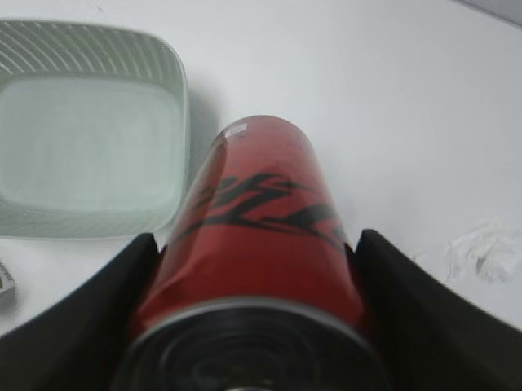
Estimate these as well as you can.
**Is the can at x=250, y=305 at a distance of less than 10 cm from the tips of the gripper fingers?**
Yep

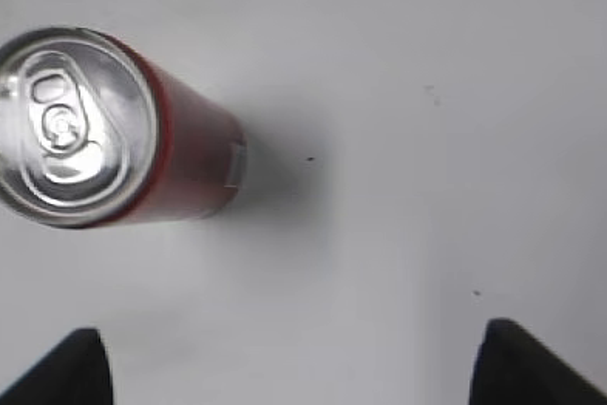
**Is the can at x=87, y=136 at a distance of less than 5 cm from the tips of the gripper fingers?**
Nope

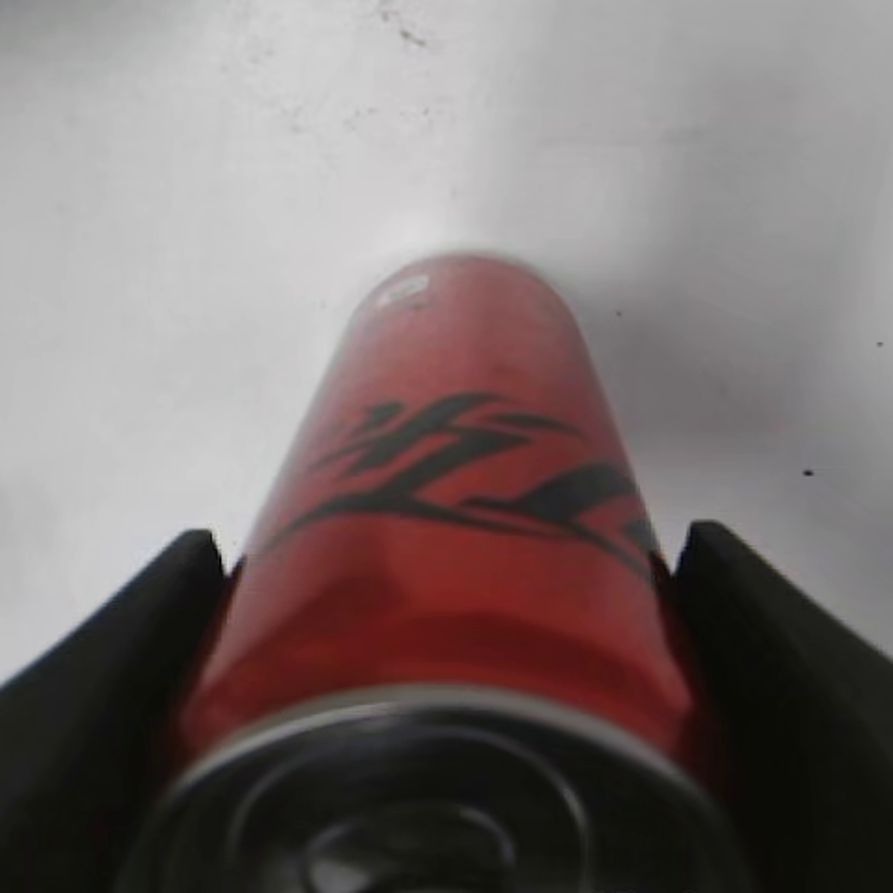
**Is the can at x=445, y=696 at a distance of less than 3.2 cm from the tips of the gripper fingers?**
Nope

